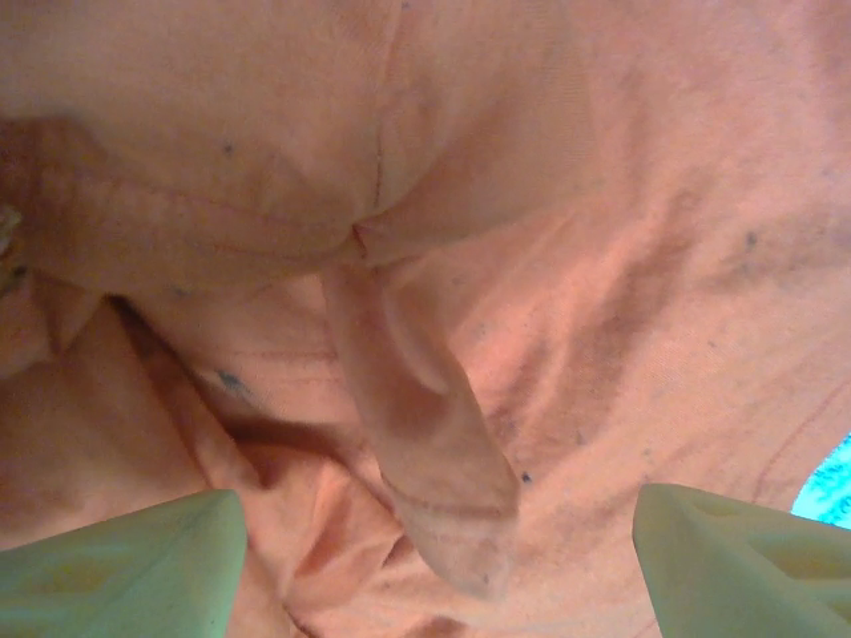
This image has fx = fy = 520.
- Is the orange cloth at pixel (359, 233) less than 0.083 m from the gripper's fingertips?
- yes
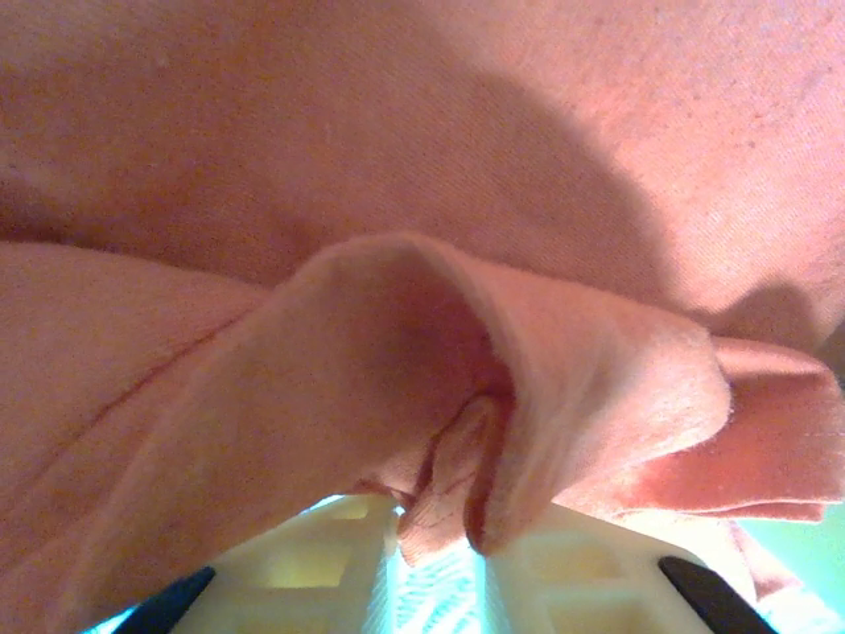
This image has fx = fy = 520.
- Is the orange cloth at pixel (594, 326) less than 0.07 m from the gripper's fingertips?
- yes
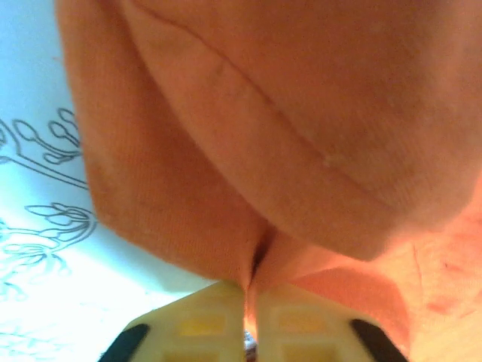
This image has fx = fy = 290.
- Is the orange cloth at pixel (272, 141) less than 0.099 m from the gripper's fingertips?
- yes
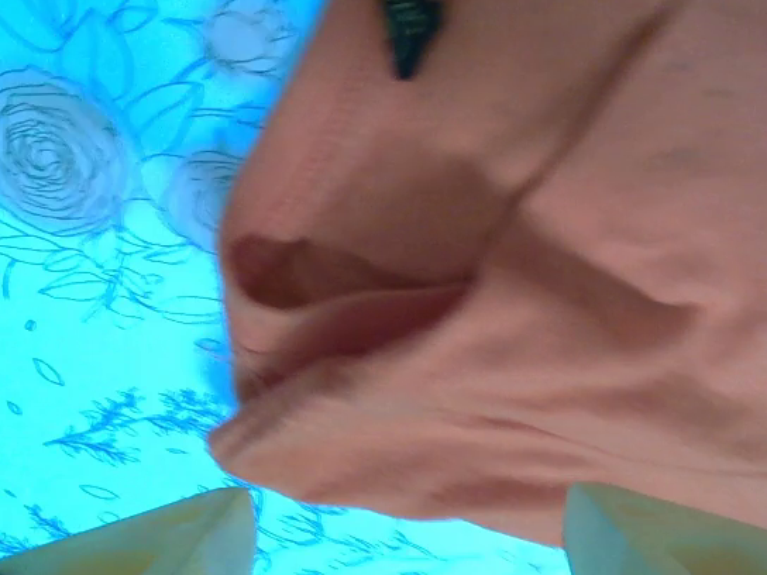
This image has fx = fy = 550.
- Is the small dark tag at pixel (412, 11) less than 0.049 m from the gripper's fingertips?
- no
